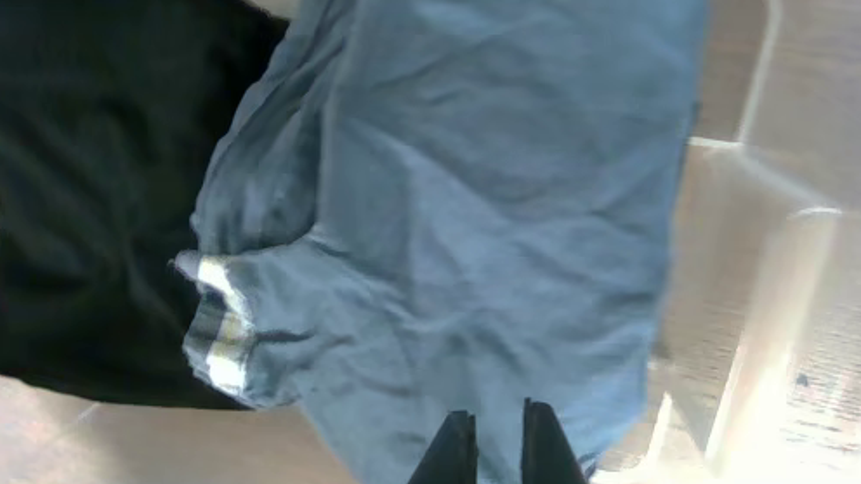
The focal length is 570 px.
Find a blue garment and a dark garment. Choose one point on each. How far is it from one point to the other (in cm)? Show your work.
Blue garment: pixel (459, 295), depth ≈ 20.3 cm
Dark garment: pixel (96, 77), depth ≈ 21.4 cm
Gap across the image ≈ 16.2 cm
Depth gap = 21.4 − 20.3 = 1.1 cm
Distance = √(gap across the image² + depth gap²) = √(16.2² + 1.1²) = 16.2 cm
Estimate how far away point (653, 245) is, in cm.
20.1
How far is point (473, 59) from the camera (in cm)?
19.8
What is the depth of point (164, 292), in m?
0.244
